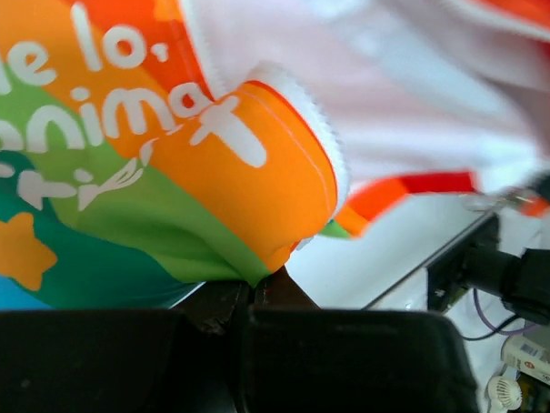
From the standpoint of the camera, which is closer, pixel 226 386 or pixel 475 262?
pixel 226 386

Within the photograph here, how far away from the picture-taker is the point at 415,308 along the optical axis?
473 millimetres

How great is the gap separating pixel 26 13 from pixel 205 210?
12.9cm

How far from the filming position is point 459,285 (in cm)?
52.8

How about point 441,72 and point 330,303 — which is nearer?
point 441,72

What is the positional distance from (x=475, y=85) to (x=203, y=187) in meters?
0.162

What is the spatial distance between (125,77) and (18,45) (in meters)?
0.042

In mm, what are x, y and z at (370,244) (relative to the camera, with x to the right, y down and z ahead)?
(104, 41, 388)

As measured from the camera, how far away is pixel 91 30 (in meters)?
0.160

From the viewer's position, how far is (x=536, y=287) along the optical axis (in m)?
0.425

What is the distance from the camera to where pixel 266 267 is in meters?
0.109

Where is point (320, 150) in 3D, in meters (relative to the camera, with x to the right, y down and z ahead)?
(0.014, -0.017, 0.111)

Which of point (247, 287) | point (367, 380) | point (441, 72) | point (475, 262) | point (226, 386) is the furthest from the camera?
point (475, 262)

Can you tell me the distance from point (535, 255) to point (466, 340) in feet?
0.842

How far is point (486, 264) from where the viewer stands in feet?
1.601

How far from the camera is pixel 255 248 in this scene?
0.337ft

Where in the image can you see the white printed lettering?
(110, 119)

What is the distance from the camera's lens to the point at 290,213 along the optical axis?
10.7 cm
